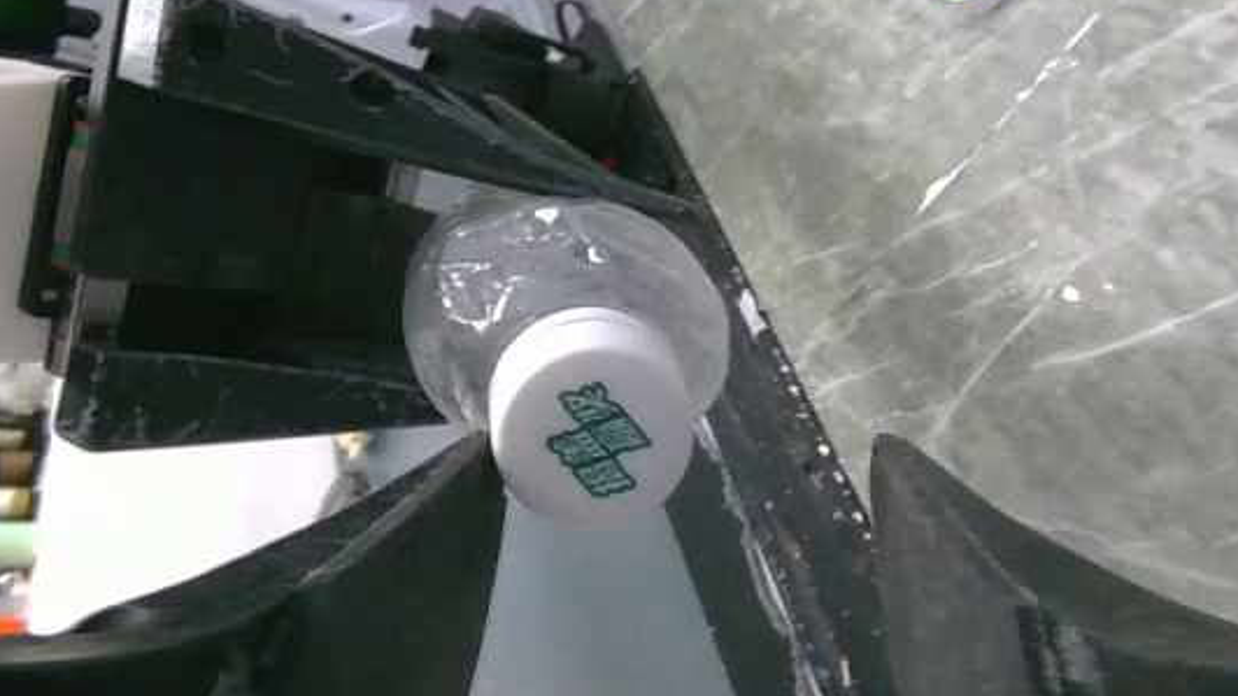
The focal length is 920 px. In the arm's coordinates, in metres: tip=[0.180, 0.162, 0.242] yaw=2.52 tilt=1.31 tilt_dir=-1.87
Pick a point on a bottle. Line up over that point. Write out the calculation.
Bottle: pixel (566, 327)
Going straight down, the gripper lands at: (687, 453)
Offset right in the picture ≈ 0.006 m (as if seen from straight overhead; perspective puts the point's pixel left of the landing spot)
Offset up in the picture ≈ 0.014 m
Picture right, in the arm's axes = (cos(yaw), sin(yaw)) = (cos(2.52), sin(2.52)) = (-0.813, 0.582)
Picture up, in the arm's axes = (-sin(yaw), cos(yaw)) = (-0.582, -0.813)
Move = offset right * picture right + offset up * picture up = 0.006 * (-0.813, 0.582) + 0.014 * (-0.582, -0.813) = (-0.013, -0.008) m
Goal = tip + move = (0.180, 0.162) + (-0.013, -0.008) = (0.167, 0.154) m
Length of the move = sqrt((-0.013)^2 + (-0.008)^2) = 0.015 m
Lined up before moving (within 0.02 m)? 0.015 < 0.02, so yes
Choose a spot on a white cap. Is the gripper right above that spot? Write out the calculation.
White cap: pixel (592, 413)
Going straight down, the gripper lands at: (687, 453)
Offset right in the picture ≈ 0.007 m (as if seen from straight overhead; perspective puts the point's pixel left of the landing spot)
Offset up in the picture ≈ 0.002 m
Picture right, in the arm's axes = (cos(yaw), sin(yaw)) = (cos(2.52), sin(2.52)) = (-0.813, 0.582)
Picture up, in the arm's axes = (-sin(yaw), cos(yaw)) = (-0.582, -0.813)
Move = offset right * picture right + offset up * picture up = 0.007 * (-0.813, 0.582) + 0.002 * (-0.582, -0.813) = (-0.007, 0.002) m
Goal = tip + move = (0.180, 0.162) + (-0.007, 0.002) = (0.173, 0.164) m
Length of the move = sqrt((-0.007)^2 + 0.002^2) = 0.007 m
Lined up (within 0.02 m)? 0.007 < 0.02, so yes
